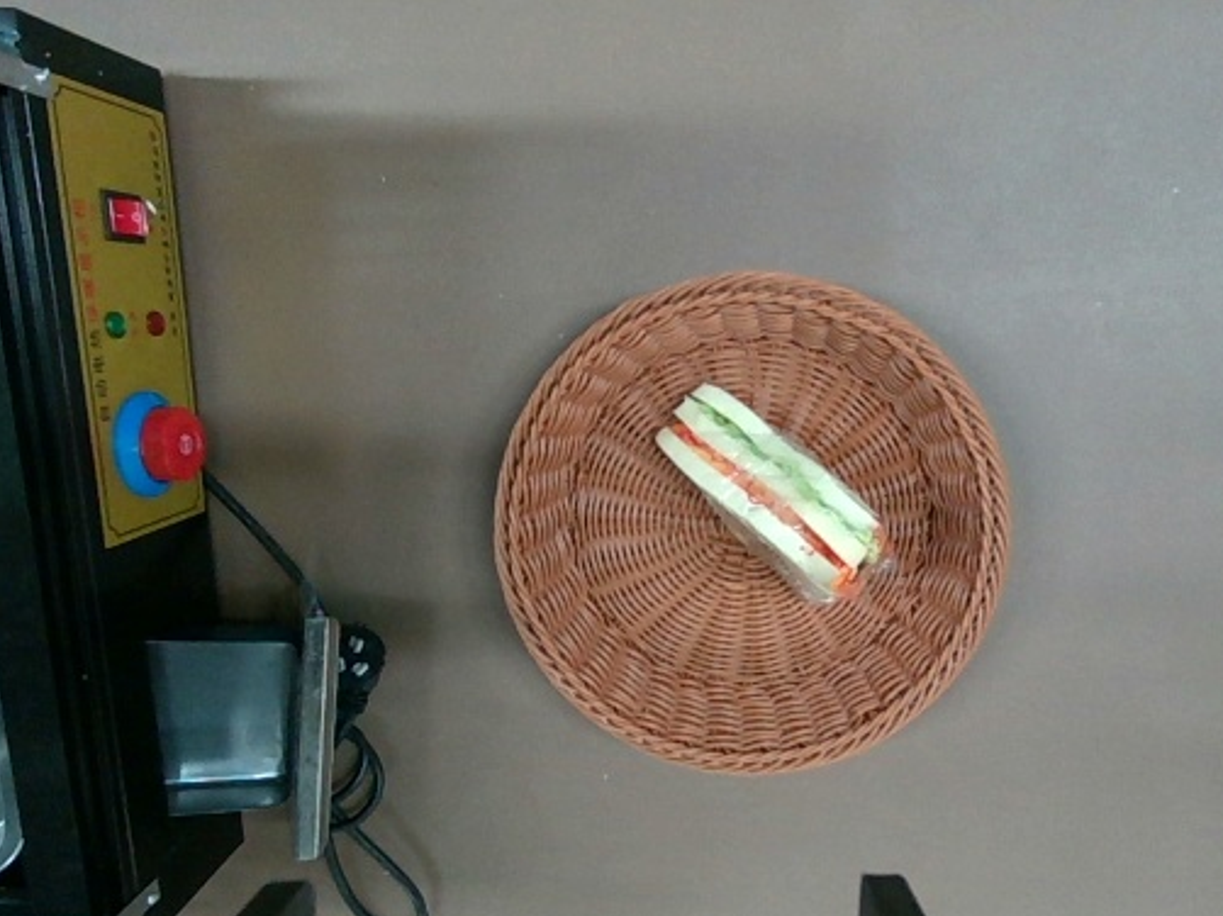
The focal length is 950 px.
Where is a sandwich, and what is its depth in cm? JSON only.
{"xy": [771, 493], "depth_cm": 48.9}
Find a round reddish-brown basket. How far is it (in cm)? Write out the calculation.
Pixel: (593, 627)
Edge pixels: (495, 523), (1009, 523)
Size in pixels = 1009 − 495 = 514 px
Physical size ≈ 29.1 cm
Distance = focal length × physical size ÷ size in pixels = 950 × 29.1 ÷ 514 = 53.8 cm
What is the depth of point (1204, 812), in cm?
63.0
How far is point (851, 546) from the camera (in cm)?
46.5
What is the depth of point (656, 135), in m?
0.544
